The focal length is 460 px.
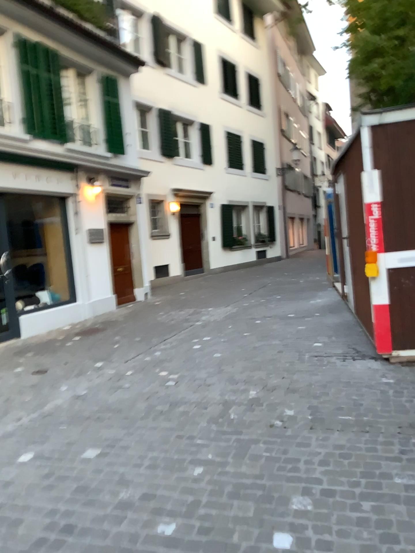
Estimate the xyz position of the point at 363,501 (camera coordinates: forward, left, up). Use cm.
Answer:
(229, -78, -115)

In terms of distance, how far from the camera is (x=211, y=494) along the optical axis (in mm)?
2514

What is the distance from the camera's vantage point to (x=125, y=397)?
425 cm

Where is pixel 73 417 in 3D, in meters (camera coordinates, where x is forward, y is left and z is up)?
(3.91, 1.13, -1.25)

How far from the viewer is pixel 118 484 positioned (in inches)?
108

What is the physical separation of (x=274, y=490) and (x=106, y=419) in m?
1.76

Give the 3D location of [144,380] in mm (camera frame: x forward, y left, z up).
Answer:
(4719, 635, -1129)

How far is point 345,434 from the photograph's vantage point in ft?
9.99

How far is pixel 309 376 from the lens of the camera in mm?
4312

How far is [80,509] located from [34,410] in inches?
74.0

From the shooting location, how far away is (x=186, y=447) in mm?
3115

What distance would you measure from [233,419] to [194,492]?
98cm

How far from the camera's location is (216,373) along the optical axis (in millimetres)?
4711

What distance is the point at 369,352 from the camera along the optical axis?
4832 millimetres

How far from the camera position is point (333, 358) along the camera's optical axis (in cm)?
477
